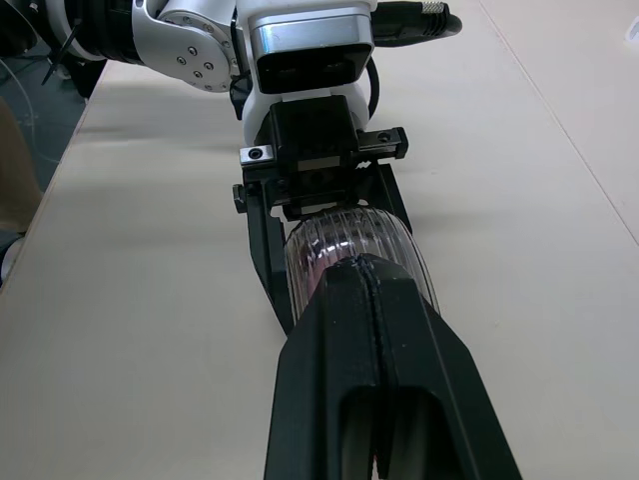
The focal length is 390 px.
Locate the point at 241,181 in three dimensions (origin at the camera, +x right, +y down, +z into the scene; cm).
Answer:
(-5.5, -4.0, 26.5)

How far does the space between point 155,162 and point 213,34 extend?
10.4cm

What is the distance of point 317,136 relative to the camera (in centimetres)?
16.3

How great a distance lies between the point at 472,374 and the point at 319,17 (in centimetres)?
11.7

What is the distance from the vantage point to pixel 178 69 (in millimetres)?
236

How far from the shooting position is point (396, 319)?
2.59 inches

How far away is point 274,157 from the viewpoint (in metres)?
0.167

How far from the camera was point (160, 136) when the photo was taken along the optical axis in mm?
294

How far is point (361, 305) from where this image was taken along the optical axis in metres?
0.069

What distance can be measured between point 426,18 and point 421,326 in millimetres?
144

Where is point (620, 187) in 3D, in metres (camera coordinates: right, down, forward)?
(0.218, -0.039, 0.282)

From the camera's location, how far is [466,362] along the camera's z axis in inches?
2.53

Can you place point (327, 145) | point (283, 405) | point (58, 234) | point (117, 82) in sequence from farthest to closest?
1. point (117, 82)
2. point (58, 234)
3. point (327, 145)
4. point (283, 405)

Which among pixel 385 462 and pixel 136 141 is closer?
pixel 385 462

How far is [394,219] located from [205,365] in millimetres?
116

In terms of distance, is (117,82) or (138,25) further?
(117,82)

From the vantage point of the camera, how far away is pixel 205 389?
6.94 inches

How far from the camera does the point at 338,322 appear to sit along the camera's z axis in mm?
66

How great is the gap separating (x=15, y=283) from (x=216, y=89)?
159mm

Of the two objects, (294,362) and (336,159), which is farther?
(336,159)

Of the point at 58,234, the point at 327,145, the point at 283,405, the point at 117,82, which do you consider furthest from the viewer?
the point at 117,82

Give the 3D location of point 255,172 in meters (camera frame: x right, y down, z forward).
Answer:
(-0.029, -0.030, 0.170)

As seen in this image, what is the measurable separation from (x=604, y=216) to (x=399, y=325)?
0.268 metres
